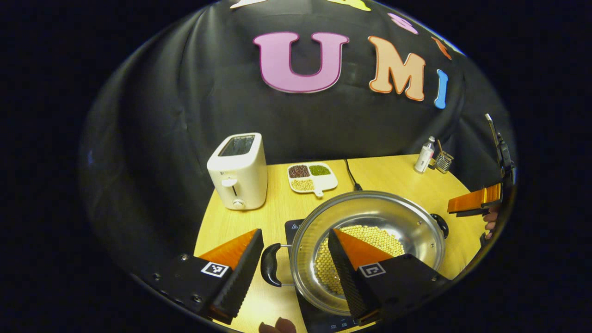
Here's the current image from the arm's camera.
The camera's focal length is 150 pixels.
Figure out the depth difference between the spot at (201, 122) and the closer steel pot seen at (370, 212)
Give it in centimetres. Round it. Just the number.

21

Figure out the depth difference between the spot at (275, 114) and the closer white toaster seen at (237, 170)
Give it in centimetres. Round it. Just the number.

16

Tell me the distance from the camera to the spot at (205, 156). Give it in centimetres. Round it. Just the number.

53

How far away does the black induction cooktop seen at (292, 227) sit from the point where this was shot in centimetres? Round it. Just the number.

28

What's the straight distance from the white toaster seen at (237, 170) over to the spot at (286, 260) in centimetres? Round it. Just the number.

23

Figure out the depth difference between the spot at (306, 82) and the closer spot at (255, 166)
Give it in centimetres. Round it. Just the number.

7

